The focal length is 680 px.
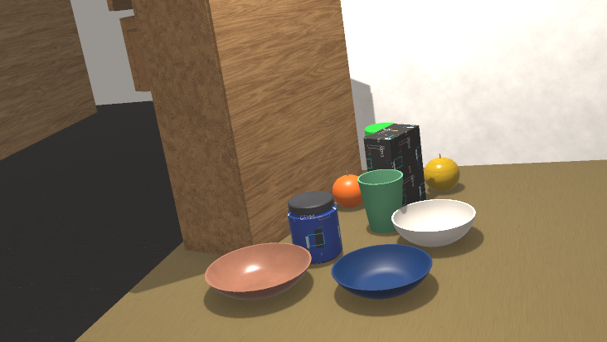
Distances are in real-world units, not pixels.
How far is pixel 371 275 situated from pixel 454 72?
2.443ft

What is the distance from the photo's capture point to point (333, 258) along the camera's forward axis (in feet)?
3.760

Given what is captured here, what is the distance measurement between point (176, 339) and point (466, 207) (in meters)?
0.537

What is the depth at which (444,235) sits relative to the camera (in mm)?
1090

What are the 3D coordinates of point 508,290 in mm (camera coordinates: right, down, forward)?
(295, 172, 963)

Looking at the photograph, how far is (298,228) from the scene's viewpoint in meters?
1.126

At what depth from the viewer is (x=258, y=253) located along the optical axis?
3.795 ft

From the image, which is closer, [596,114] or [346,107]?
[346,107]

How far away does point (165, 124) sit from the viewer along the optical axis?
1.206 m

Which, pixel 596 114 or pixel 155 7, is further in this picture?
pixel 596 114

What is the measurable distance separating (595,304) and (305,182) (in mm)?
597

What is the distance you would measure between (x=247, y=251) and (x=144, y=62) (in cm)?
37.2

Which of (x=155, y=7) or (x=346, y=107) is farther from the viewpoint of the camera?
(x=346, y=107)

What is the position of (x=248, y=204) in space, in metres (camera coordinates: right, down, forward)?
(-0.095, 0.058, 1.176)

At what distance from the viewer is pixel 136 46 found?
1208 mm

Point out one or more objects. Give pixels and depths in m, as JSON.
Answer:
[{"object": "box", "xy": [399, 157], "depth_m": 1.262}, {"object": "bowl", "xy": [434, 221], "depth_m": 1.209}]

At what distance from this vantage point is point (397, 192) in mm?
1199

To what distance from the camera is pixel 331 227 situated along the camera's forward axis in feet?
3.702
